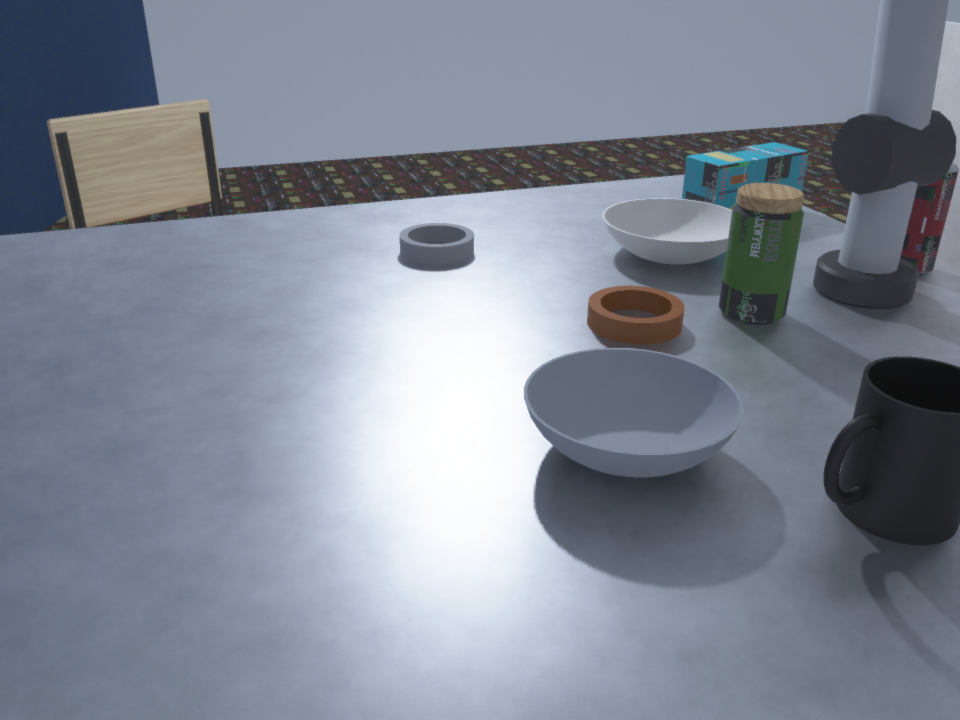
Lengthwise, the jar seen at 761,253 comes in at around 5.9 in.
The estimated width of the jar seen at 761,253 is 2.7 in.
Between the mug seen at 901,452 and the bowl seen at 632,410, the one lying at greater depth is the bowl.
